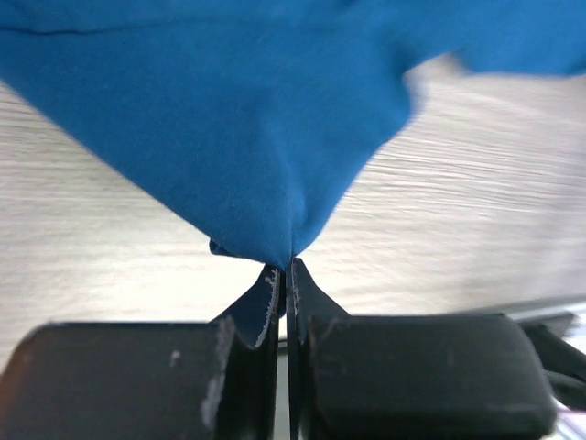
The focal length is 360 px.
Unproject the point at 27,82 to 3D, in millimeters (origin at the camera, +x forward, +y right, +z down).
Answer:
(146, -109, -57)

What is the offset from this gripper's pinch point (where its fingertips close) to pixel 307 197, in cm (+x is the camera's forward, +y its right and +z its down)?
(6.9, 1.1, -3.3)

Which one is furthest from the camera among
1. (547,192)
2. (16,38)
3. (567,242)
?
(567,242)

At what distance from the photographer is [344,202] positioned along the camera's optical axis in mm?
240

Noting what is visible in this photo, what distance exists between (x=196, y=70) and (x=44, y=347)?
165mm

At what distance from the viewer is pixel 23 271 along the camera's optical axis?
0.17 metres

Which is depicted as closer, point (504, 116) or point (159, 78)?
point (159, 78)

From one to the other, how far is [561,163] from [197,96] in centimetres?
33.2

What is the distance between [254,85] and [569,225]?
37.9 centimetres

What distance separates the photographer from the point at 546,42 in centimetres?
25.0

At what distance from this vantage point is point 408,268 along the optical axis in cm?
29.7

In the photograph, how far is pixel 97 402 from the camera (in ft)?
0.10

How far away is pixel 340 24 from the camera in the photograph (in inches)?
7.55

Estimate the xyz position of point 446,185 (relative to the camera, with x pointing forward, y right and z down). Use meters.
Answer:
(0.276, 0.117, -0.028)

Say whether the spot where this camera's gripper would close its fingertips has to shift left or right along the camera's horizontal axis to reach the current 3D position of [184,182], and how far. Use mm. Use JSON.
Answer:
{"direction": "left", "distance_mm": 54}

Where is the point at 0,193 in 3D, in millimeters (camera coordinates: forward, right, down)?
(158, -131, -13)

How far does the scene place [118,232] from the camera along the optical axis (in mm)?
187

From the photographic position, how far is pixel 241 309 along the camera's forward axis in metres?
0.09

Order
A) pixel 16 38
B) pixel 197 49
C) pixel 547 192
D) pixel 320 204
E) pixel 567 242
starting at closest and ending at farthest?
pixel 16 38, pixel 197 49, pixel 320 204, pixel 547 192, pixel 567 242

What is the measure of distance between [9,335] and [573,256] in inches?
20.76

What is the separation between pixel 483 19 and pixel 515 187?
6.04 inches

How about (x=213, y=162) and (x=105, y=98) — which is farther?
(x=213, y=162)

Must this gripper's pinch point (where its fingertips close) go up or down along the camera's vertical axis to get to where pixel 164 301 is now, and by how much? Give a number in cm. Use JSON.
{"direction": "down", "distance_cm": 2.9}

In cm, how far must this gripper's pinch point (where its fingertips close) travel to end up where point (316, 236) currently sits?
9.3

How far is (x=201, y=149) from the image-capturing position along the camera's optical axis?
18.6 centimetres

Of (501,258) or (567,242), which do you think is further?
(567,242)

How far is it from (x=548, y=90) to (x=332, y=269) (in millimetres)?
221
